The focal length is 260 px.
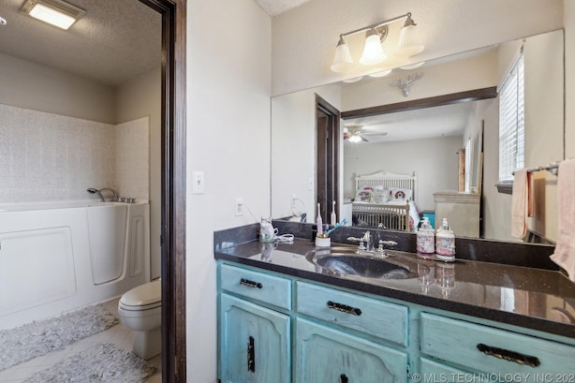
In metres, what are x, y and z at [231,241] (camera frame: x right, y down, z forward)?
(-0.33, 0.29, 1.51)

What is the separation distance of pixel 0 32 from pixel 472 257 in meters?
3.92

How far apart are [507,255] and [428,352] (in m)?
0.66

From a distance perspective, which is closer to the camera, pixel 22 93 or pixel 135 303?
pixel 135 303

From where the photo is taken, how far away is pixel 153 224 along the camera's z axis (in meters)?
2.91

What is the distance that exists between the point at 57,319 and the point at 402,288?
2769 mm

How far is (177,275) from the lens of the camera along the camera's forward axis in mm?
1233

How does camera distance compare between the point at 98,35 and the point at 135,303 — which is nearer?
the point at 135,303

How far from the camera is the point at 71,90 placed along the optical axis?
304 centimetres

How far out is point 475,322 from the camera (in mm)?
784

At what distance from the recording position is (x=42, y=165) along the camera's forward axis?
2.79 metres

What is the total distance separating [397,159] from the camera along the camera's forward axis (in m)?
1.50

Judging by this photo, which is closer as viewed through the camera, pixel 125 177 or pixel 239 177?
pixel 239 177

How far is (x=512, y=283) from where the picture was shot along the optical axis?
949 millimetres

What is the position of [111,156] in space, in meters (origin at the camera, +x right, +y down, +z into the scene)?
(-2.26, -0.45, 3.29)

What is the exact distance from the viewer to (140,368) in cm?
164

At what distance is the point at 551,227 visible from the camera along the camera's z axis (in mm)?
1039

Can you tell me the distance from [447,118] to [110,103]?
12.5 ft

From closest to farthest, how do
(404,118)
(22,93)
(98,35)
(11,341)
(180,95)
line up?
(180,95), (404,118), (11,341), (98,35), (22,93)

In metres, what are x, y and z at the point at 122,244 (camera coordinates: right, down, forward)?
(-1.78, 0.58, 2.76)

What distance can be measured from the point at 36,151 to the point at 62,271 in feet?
4.60

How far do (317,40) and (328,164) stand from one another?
796 mm

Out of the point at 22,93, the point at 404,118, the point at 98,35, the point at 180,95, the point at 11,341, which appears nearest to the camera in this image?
the point at 180,95
